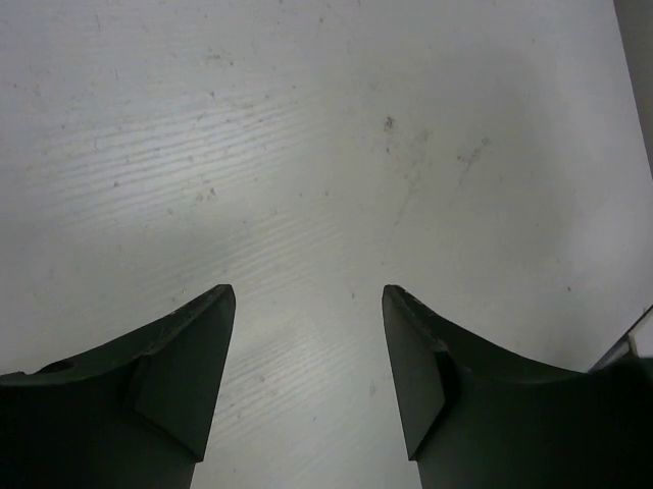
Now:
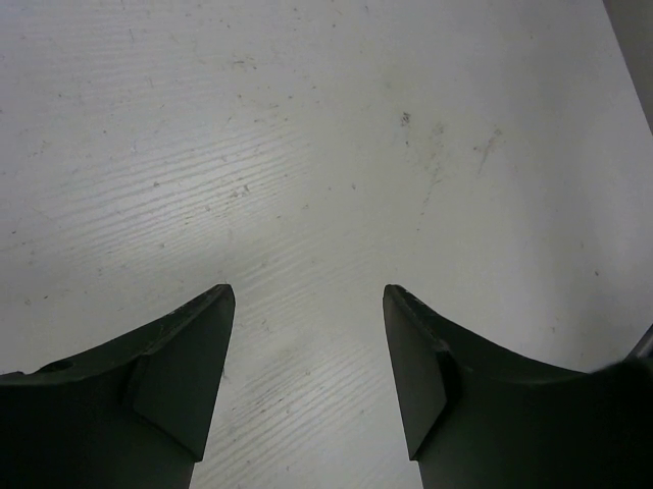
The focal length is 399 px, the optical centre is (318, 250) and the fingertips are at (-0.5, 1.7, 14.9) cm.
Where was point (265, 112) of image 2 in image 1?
[239, 112]
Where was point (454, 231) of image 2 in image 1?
[428, 242]
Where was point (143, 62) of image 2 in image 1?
[109, 53]
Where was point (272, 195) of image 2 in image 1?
[241, 199]
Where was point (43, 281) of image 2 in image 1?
out of view
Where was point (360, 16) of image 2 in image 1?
[350, 12]
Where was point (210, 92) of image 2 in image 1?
[181, 88]
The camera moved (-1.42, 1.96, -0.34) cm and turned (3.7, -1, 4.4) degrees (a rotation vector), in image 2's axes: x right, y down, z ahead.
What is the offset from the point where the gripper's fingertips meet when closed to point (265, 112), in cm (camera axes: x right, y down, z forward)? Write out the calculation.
Same point in image 1: (239, 112)
Lens distortion: small
Without the rotation = (239, 112) rotated by (-3.7, 1, -4.4) degrees = (239, 147)
Disparity in y = 147 - 112 = 35 px
Pixels from centre = 147 - 250 = -103 px
Depth = (focal length * move down - pixels from centre * move ahead) / disparity = (399 * 1.96 - (-103) * (-0.34)) / 35 = (782.04 - 35.02) / 35 = 747.02 / 35 = 21.3 cm
Right of the camera = (x - centre x) * depth / focal length = (265 - 318) * 21.3 / 399 = -2.8 cm
Down from the camera = (y - centre y) * depth / focal length = (112 - 250) * 21.3 / 399 = -7.4 cm
Offset = (right, down, depth) - fingertips = (-2.8, -7.4, 21.3) - (-0.5, 1.7, 14.9) = (-2.3, -9.1, 6.4) cm
Would closing now pinch that exact spot? no
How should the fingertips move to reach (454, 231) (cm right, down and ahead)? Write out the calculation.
Same point in image 1: (428, 242)
Lens distortion: small
Without the rotation = (428, 242) rotated by (-3.7, 1, -4.4) degrees = (436, 259)
Disparity in y = 259 - 231 = 28 px
Pixels from centre = 259 - 250 = 9 px
Depth = (focal length * move down - pixels from centre * move ahead) / disparity = (399 * 1.96 - 9 * (-0.34)) / 28 = (782.04 - (-3.06)) / 28 = 785.1 / 28 = 28.0 cm
Right of the camera = (x - centre x) * depth / focal length = (454 - 318) * 28.0 / 399 = 9.5 cm
Down from the camera = (y - centre y) * depth / focal length = (231 - 250) * 28.0 / 399 = -1.3 cm
Offset = (right, down, depth) - fingertips = (9.5, -1.3, 28.0) - (-0.5, 1.7, 14.9) = (10.0, -3.0, 13.1) cm
Would closing now pinch that exact spot? no
